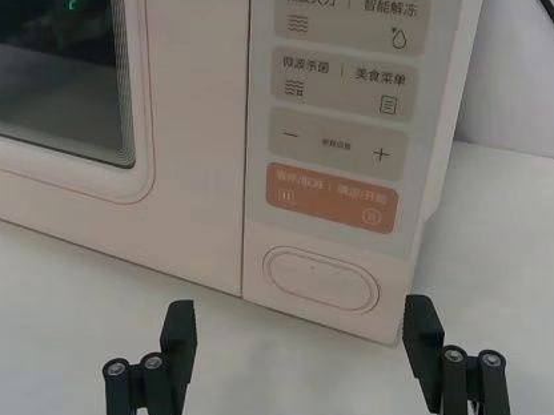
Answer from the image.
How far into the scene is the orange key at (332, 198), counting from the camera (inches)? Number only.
9

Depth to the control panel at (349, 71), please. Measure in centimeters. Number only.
20

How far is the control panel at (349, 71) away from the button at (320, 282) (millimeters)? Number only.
106

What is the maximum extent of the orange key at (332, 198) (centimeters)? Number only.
6

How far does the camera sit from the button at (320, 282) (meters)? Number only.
0.25

